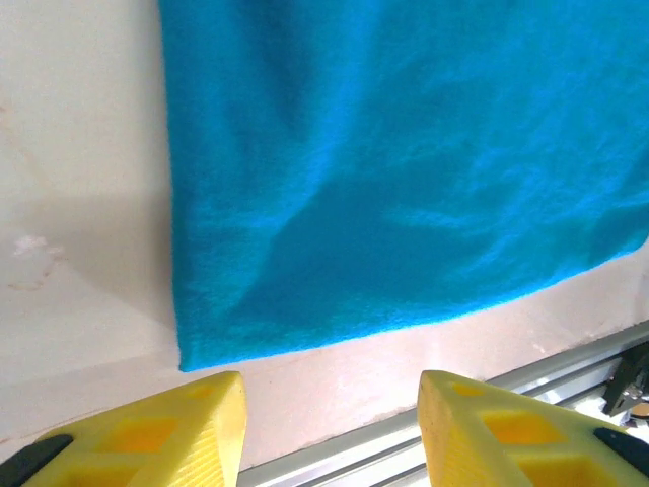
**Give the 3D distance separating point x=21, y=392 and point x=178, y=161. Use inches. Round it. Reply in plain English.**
The vector from point x=21, y=392 to point x=178, y=161 has a length of 3in.

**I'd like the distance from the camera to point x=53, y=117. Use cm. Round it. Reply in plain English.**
The range from the camera to point x=53, y=117 is 8cm.

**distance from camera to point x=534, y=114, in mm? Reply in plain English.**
The distance between the lens and point x=534, y=114 is 140mm.

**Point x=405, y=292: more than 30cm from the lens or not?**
No.

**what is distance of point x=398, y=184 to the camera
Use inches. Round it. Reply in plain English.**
In camera coordinates, point x=398, y=184 has a depth of 5in.

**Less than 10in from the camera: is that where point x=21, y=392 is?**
Yes.

